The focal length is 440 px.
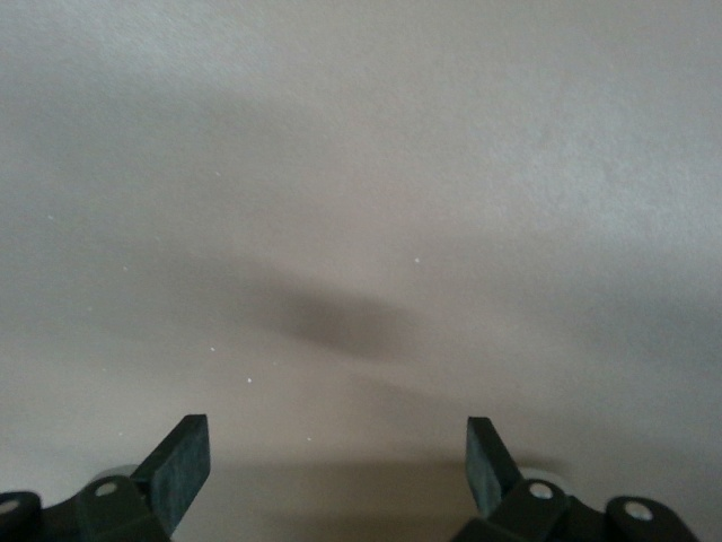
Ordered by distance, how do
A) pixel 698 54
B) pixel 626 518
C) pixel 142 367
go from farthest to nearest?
pixel 142 367
pixel 698 54
pixel 626 518

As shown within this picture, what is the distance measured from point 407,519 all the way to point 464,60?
247mm

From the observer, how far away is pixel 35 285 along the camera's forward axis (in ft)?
0.728

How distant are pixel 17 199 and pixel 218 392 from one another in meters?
0.136

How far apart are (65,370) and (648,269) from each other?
30.5cm

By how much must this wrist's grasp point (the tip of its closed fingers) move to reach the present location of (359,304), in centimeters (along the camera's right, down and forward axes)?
(0.8, -4.8, 5.5)

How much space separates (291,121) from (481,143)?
0.281 ft

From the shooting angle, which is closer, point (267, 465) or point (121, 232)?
point (121, 232)

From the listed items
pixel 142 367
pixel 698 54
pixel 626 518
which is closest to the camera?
pixel 626 518

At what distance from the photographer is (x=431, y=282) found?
0.705 ft

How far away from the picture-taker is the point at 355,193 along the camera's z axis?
0.204 metres

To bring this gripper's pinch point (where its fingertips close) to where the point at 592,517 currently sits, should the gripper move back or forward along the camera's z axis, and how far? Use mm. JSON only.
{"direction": "back", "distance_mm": 62}

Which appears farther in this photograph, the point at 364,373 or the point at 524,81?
the point at 364,373

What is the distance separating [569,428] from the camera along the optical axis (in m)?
0.236

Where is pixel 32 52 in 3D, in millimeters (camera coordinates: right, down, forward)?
(-146, -98, 191)

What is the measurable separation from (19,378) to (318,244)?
0.603 feet

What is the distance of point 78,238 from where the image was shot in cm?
21.4

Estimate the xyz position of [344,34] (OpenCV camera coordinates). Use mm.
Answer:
(-8, -103, 185)

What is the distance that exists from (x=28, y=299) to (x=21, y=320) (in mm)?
13

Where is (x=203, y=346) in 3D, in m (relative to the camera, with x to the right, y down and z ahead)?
(-0.084, 0.037, 0.229)

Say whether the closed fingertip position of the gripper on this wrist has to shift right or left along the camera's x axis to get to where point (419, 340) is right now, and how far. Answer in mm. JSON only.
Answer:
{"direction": "right", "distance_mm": 38}

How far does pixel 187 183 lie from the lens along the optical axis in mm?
205

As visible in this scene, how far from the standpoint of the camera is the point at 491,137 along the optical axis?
0.195m

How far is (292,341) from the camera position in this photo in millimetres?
226

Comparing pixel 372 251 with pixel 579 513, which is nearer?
pixel 579 513

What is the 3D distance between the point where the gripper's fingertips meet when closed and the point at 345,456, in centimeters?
9.0

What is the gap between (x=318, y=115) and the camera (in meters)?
0.195
